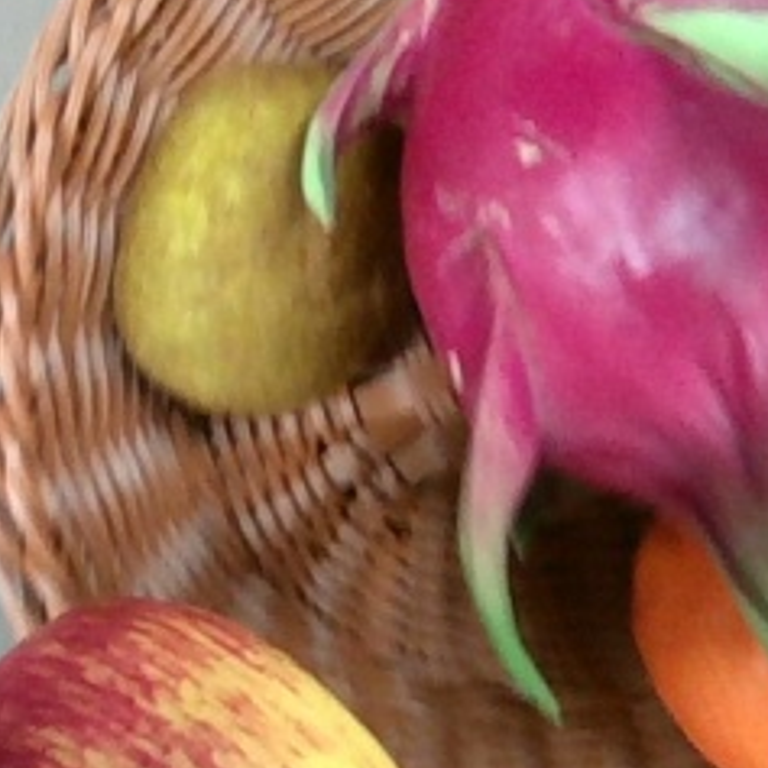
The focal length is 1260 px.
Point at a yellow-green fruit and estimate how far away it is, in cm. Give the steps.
Pixel: (257, 309)
Endpoints: (238, 67), (275, 409)
Span in the image = √((275 - 238)² + (409 - 67)²) = 344 px
Actual span ≈ 6.4 cm
Distance from the camera = focal length · actual span / span in the image = 1260 · 6.4 / 344 = 23.4 cm
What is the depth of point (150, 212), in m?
0.230
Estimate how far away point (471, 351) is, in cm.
18.3
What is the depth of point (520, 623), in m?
0.274
